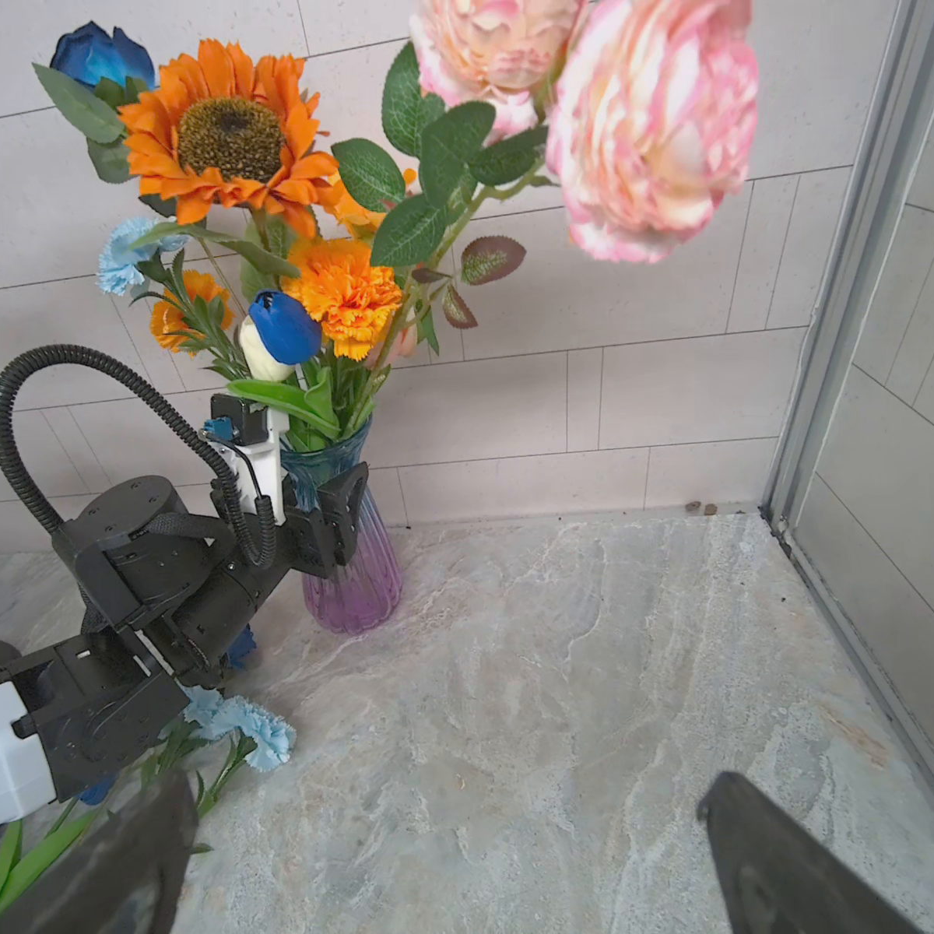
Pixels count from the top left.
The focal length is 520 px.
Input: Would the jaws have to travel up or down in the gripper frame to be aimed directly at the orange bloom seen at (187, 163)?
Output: up
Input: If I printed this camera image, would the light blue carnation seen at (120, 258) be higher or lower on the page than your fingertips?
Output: higher
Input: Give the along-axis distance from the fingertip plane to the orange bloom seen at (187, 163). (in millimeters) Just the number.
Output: 227
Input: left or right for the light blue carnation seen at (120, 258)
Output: left
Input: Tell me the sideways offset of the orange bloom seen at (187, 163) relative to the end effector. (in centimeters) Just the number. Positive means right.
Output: -13.0
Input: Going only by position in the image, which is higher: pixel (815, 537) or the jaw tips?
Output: pixel (815, 537)
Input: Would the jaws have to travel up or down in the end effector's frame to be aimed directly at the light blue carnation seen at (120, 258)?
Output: up
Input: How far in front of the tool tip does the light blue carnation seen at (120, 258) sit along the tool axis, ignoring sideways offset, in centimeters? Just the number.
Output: 27.1
